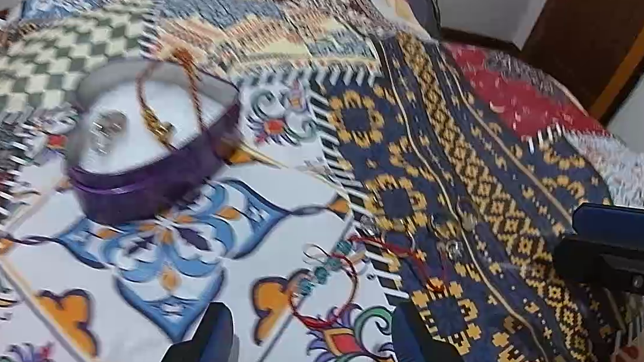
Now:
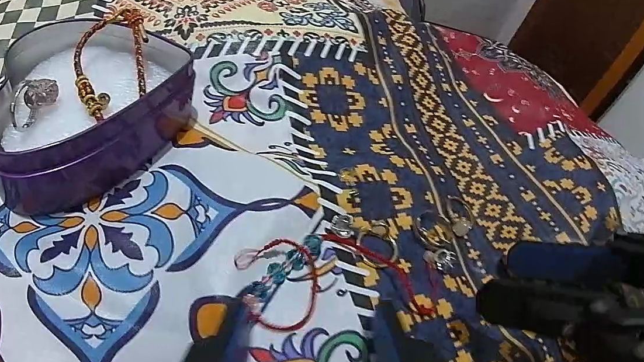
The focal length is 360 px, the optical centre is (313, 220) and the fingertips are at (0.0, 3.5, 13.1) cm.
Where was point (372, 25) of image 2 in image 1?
[387, 50]
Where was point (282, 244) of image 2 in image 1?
[321, 240]
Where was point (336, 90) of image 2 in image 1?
[359, 112]
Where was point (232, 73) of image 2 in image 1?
[269, 101]
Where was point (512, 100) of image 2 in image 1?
[515, 108]
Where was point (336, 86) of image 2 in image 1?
[358, 108]
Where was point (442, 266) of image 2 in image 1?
[453, 255]
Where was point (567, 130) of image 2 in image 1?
[565, 132]
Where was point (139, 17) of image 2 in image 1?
[190, 57]
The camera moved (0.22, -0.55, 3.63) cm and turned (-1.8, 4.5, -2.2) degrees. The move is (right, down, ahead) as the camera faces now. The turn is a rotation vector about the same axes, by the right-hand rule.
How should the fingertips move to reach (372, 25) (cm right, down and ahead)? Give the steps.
Match in image 1: (387, 50)
Lens distortion: too large to triangulate
Estimated depth: about 22.8 cm
Right of the camera: about 4.2 cm
Down from the camera: about -14.0 cm
From the fingertips = (right, down, depth) - fingertips = (4.2, -14.0, 22.8) - (0.0, 3.5, 13.1) = (4.2, -17.5, 9.7) cm
Is that point where the fingertips would close? no
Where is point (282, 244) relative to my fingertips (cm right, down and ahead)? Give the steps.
Match in image 1: (321, 240)
Lens distortion: small
Corrected for the turn = (321, 240) rotated by (1.8, -4.5, 2.2) degrees = (292, 228)
Shift in y = 228 - 244 = -16 px
Pixels from centre = 228 - 220 = 8 px
Depth = (focal length * move down - pixels from centre * move ahead) / shift = (360 * (-0.55) - 8 * 3.63) / (-16) = (-198 - 29.04) / (-16) = -227.04 / (-16) = 14.2 cm
Right of the camera = (x - centre x) * depth / focal length = (282 - 313) * 14.2 / 360 = -1.2 cm
Down from the camera = (y - centre y) * depth / focal length = (244 - 220) * 14.2 / 360 = 0.9 cm
From the fingertips = (right, down, depth) - fingertips = (-1.2, 0.9, 14.2) - (0.0, 3.5, 13.1) = (-1.2, -2.6, 1.1) cm
Is that point where the fingertips would close? no
